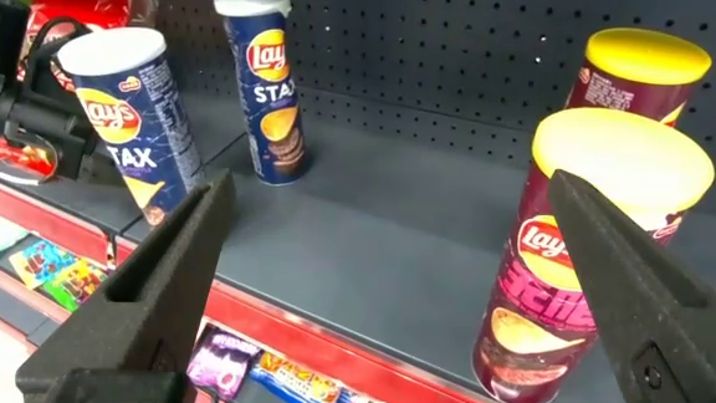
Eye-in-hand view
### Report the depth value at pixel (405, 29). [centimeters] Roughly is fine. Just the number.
46

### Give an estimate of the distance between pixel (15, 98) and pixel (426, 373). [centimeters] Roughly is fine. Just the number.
44

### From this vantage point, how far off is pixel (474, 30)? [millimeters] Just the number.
424

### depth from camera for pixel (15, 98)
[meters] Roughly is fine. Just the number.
0.38

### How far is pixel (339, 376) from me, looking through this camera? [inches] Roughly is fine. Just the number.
14

